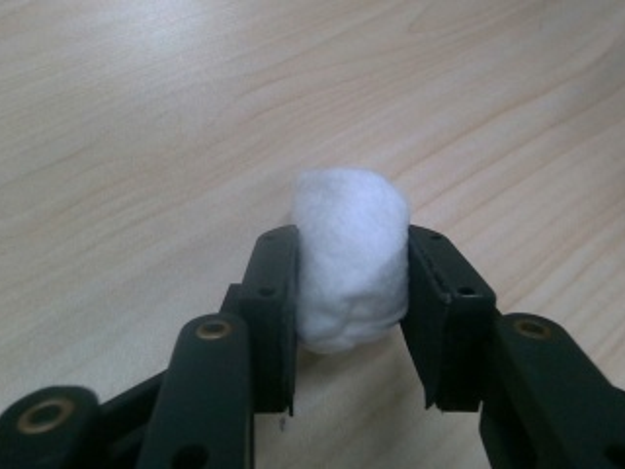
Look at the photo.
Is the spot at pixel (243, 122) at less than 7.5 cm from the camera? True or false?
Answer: false
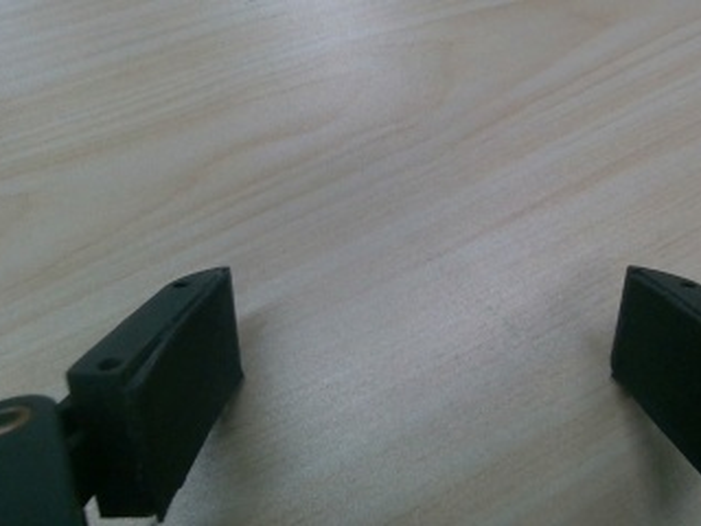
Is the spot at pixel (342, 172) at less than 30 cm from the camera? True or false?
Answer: true
